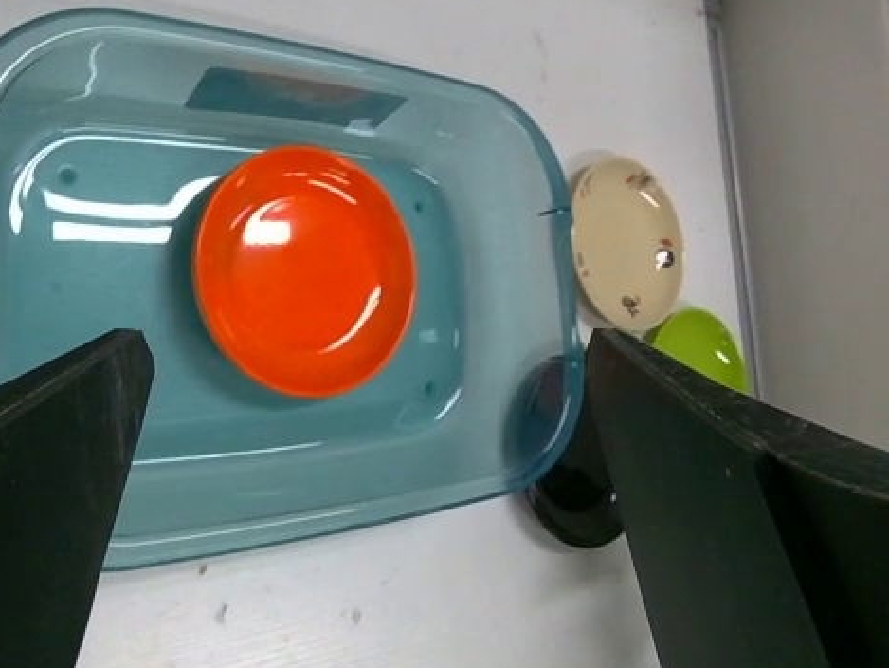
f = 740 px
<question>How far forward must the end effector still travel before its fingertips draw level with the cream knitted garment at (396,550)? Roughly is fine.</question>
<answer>cream knitted garment not visible</answer>
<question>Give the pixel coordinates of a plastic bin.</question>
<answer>(531,274)</answer>
